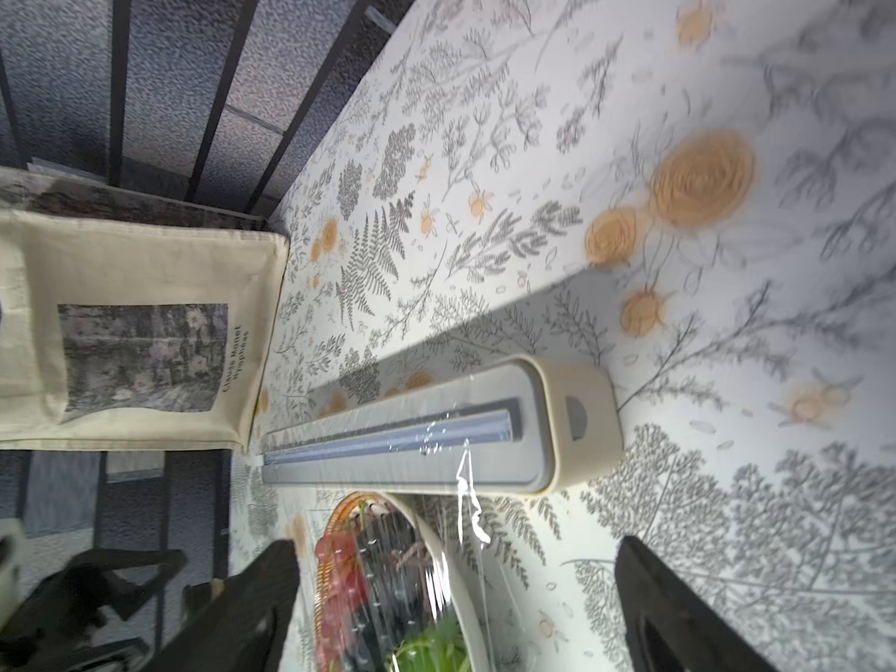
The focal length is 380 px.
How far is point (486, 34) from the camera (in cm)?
27.2
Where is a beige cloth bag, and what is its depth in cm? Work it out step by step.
Location: (132, 341)
Endpoints: (125, 449), (127, 223)
Apparent size = sqrt((127 - 125)^2 + (449 - 223)^2) = 226 px
Actual size: about 30.4 cm
Depth = focal length * actual size / apparent size = 380 * 30.4 / 226 = 51.1 cm
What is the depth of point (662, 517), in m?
0.166
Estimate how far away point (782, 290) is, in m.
0.141
